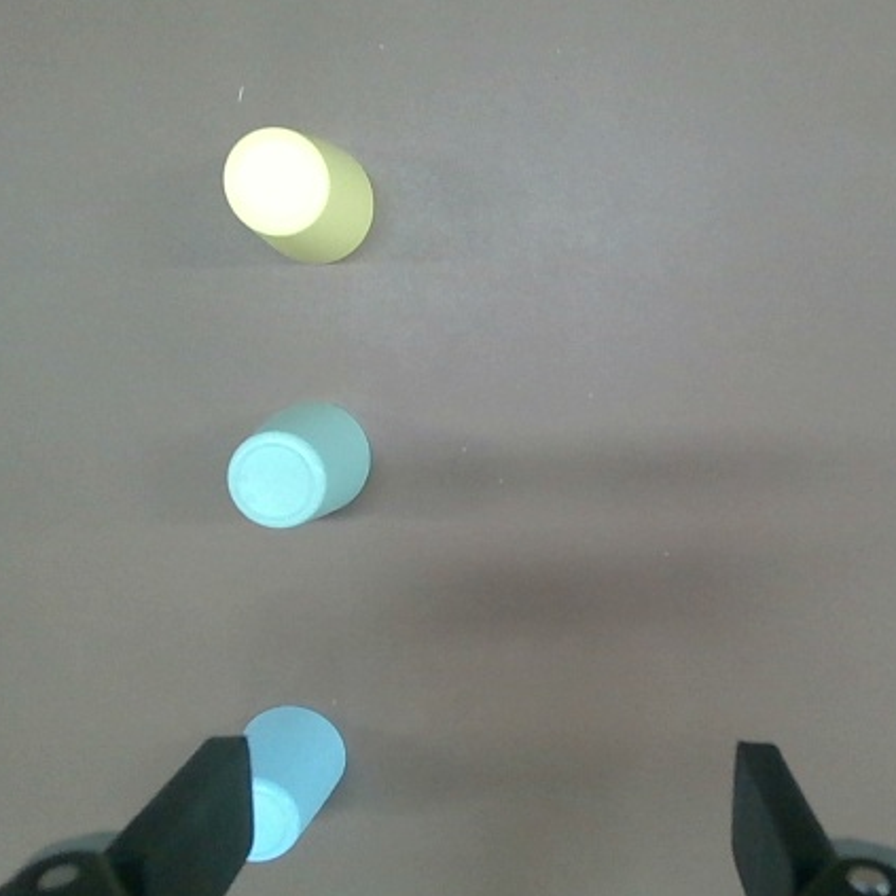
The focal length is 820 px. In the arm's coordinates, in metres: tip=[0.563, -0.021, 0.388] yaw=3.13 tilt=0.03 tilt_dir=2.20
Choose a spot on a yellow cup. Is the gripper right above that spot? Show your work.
Yellow cup: pixel (299, 189)
Spot straight below the gripper: (523, 470)
Offset right in the picture ≈ -0.117 m
Offset up in the picture ≈ 0.168 m
Picture right, in the arm's axes = (cos(yaw), sin(yaw)) = (cos(3.13), sin(3.13)) = (-1.000, 0.012)
Picture up, in the arm's axes = (-sin(yaw), cos(yaw)) = (-0.012, -1.000)
Move = offset right × picture right + offset up × picture up = -0.117 × (-1.000, 0.012) + 0.168 × (-0.012, -1.000) = (0.115, -0.169) m
New position = tip + move = (0.563, -0.021) + (0.115, -0.169) = (0.678, -0.190) m
Length of the move = √(0.115² + (-0.169)²) = 0.204 m
Lined up (within 0.02 m)? 0.204 ≥ 0.02, so no
